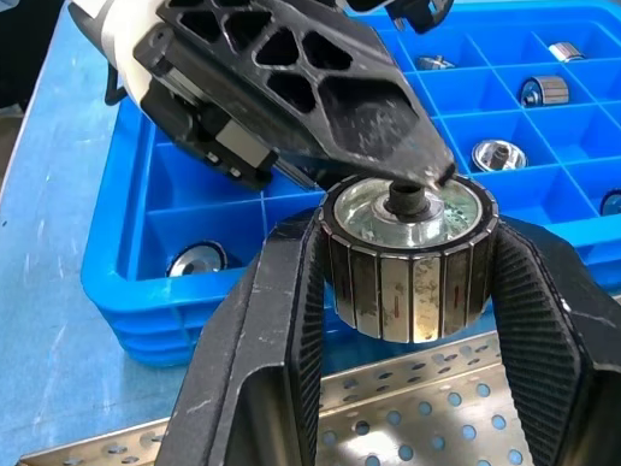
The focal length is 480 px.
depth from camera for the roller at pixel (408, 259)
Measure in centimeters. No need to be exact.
8 centimeters
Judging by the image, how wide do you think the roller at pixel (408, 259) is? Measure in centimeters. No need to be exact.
3 centimeters
